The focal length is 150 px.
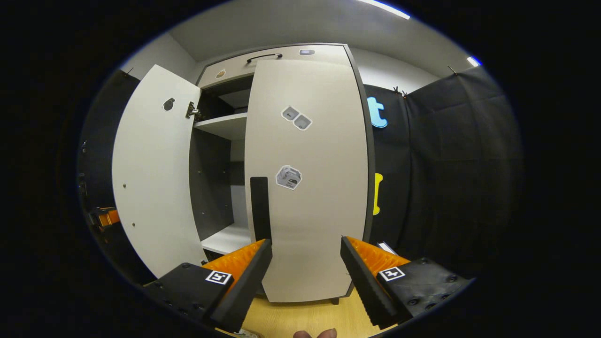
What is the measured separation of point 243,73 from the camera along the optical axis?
33.3 cm

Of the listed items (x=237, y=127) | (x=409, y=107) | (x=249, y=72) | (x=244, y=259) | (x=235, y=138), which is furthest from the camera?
(x=409, y=107)

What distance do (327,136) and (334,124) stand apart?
35 mm

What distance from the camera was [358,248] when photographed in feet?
0.365

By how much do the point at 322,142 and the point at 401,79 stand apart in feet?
4.796

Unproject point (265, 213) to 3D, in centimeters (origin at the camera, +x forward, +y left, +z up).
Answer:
(28.0, 7.1, -9.2)

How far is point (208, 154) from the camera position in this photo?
469 mm

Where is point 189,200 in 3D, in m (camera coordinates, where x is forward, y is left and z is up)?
(0.361, 0.342, -0.098)

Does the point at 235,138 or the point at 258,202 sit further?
the point at 235,138

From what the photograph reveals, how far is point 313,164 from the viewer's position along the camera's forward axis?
0.301 meters

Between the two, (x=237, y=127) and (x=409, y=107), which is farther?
(x=409, y=107)

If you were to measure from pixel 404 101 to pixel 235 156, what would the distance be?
1.335m

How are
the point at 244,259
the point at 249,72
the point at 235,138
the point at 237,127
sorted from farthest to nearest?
the point at 235,138 > the point at 237,127 > the point at 249,72 > the point at 244,259

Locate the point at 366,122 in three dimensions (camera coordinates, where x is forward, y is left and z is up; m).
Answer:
(0.295, -0.146, 0.127)

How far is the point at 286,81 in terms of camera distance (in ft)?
0.993

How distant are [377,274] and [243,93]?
0.627 metres

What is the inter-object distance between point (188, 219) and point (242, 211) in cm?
32.5

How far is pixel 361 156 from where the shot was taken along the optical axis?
29.7 cm

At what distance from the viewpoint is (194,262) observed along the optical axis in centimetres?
31.0

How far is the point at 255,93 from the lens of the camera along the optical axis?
305 mm

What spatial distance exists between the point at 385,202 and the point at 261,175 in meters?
0.924

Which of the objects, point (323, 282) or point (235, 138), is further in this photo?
point (235, 138)

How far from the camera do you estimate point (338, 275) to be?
30.7cm
